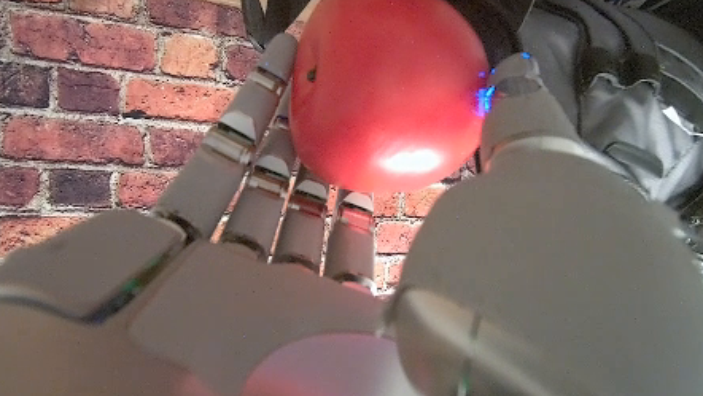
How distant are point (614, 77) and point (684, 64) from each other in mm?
75

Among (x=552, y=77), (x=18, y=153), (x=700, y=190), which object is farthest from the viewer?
(x=18, y=153)

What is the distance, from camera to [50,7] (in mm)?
477

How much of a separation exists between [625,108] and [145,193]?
602mm

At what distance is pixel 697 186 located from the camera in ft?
0.949

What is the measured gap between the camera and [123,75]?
52.3cm

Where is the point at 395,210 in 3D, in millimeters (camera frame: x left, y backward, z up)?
(-81, -682, -21)

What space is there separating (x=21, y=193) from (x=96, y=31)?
0.822ft

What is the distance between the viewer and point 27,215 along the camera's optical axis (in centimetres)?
50.2

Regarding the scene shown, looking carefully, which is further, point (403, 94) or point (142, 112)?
point (142, 112)

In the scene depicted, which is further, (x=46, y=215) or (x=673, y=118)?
(x=46, y=215)

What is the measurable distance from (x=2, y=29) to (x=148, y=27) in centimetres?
18.9

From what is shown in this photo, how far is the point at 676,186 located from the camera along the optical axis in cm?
27.6

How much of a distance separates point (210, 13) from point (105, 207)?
1.102ft

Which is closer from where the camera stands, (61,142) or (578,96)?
(578,96)

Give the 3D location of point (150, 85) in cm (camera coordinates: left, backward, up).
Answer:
(32.2, -53.7, 16.7)

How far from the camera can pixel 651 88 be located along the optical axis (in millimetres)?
217

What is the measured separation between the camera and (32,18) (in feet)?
1.541

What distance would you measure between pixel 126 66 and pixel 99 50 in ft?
0.133

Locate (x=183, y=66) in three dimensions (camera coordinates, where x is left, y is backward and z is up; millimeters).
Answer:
(276, -553, 200)

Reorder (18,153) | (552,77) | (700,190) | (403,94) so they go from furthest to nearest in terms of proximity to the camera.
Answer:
(18,153) → (700,190) → (552,77) → (403,94)

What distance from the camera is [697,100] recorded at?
23.5 cm

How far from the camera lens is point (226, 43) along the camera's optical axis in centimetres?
57.2
